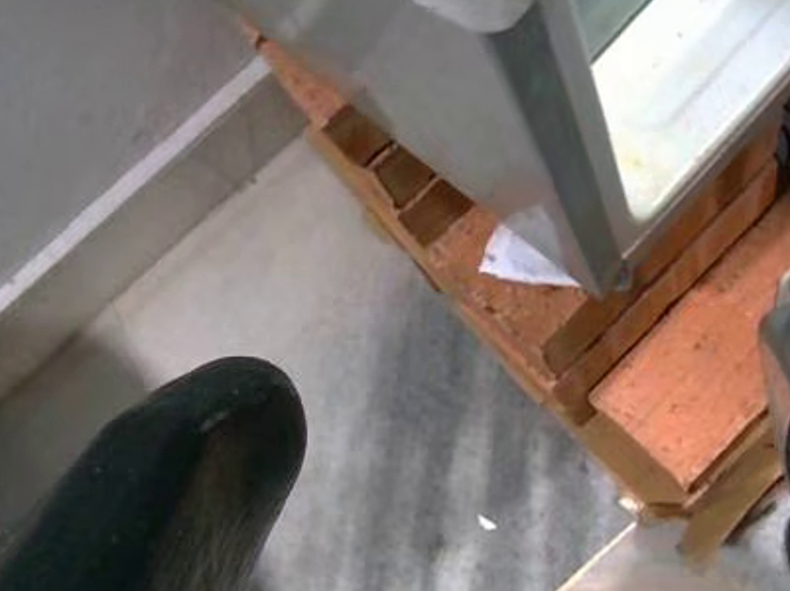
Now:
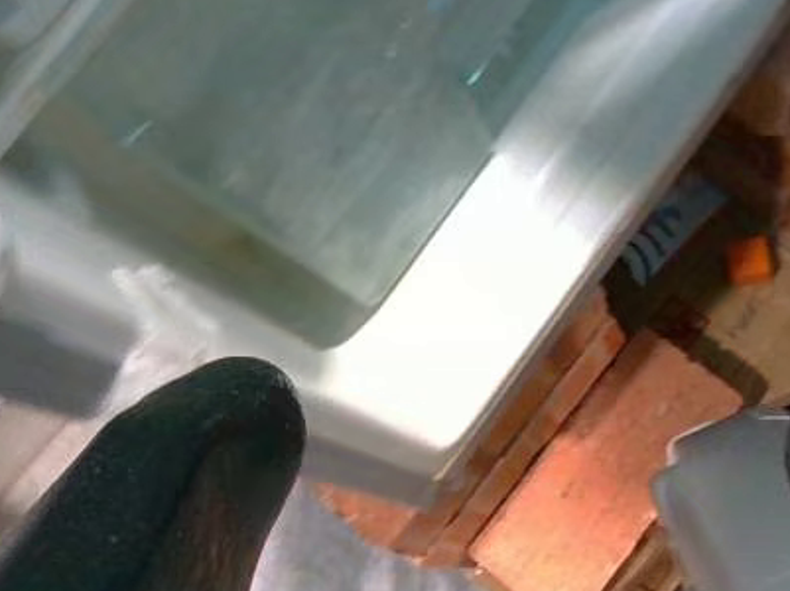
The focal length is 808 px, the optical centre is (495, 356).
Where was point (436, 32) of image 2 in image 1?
out of view
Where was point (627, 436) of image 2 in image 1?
[769, 293]
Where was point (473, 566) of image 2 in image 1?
[589, 415]
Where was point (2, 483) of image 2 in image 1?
[91, 313]
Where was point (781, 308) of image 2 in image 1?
out of view
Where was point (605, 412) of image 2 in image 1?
[748, 268]
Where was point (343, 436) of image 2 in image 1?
[591, 137]
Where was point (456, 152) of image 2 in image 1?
out of view
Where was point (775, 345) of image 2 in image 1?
out of view
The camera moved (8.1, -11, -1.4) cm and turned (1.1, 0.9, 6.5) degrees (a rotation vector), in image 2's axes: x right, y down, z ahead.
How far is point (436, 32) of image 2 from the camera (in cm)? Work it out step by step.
In image 1: out of view, so can't triangulate
Depth ≈ 36.4 cm
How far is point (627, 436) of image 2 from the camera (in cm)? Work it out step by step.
In image 1: (769, 293)
Lens distortion: small
Without the rotation = (769, 293) rotated by (-1.1, -0.9, -6.5) degrees = (747, 279)
Shift in y = 279 - 436 = -157 px
Pixels from centre = 279 - 356 = -77 px
Depth = (focal length * move down - pixels from centre * move ahead) / shift = (808 * (-11) - (-77) * (-1.4)) / (-157) = (-8888 - 107.8) / (-157) = -8995.8 / (-157) = 57.3 cm
